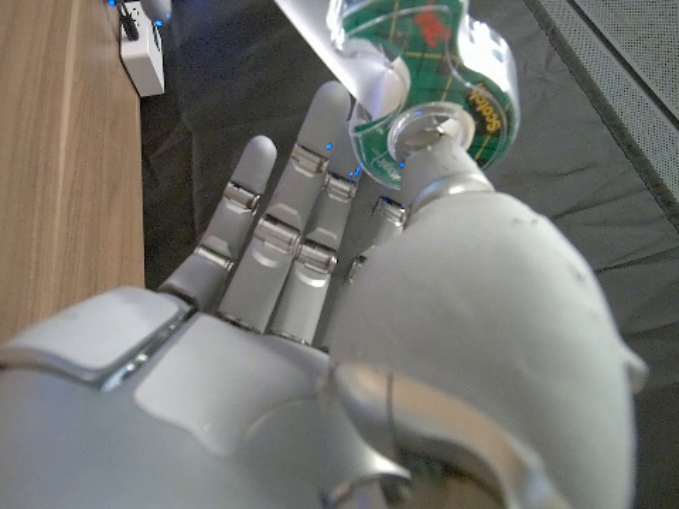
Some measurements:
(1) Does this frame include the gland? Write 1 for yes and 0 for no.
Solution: 0
